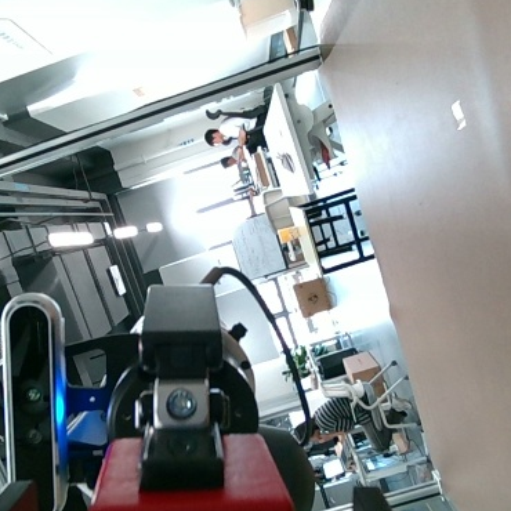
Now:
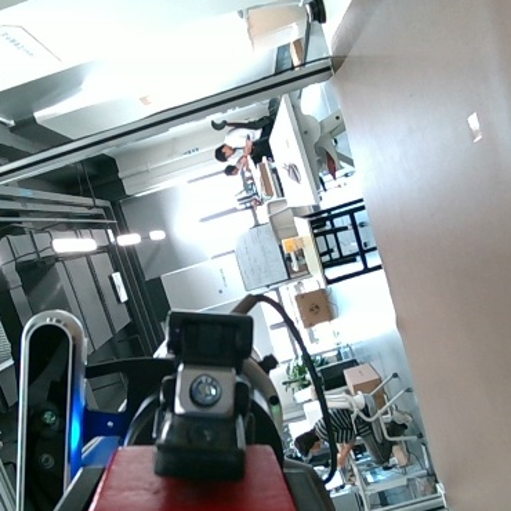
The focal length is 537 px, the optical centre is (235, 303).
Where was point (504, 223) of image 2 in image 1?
[489, 211]
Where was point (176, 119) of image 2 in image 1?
[169, 109]
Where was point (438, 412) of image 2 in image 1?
[432, 400]
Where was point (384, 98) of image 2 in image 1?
[372, 87]
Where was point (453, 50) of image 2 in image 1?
[436, 37]
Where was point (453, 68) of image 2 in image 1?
[437, 55]
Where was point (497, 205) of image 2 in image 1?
[482, 193]
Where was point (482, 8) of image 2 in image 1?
out of view
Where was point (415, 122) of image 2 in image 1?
[401, 110]
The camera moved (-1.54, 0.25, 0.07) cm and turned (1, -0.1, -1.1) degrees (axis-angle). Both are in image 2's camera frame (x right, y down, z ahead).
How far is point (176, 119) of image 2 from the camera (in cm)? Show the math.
In image 1: (169, 109)
Lens distortion: small
Corrected for the turn = (169, 109) rotated by (-1, 0.1, 1.1) degrees = (174, 118)
Shift in x = 174 - 176 = -2 px, too small to triangulate
Depth ~ 128.1 cm
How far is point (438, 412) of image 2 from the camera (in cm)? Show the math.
In image 1: (432, 400)
Lens distortion: small
Corrected for the turn = (432, 400) rotated by (-1, 0.1, 1.1) degrees = (432, 414)
Shift in x = 432 - 438 = -6 px, too small to triangulate
Depth ~ 121.3 cm
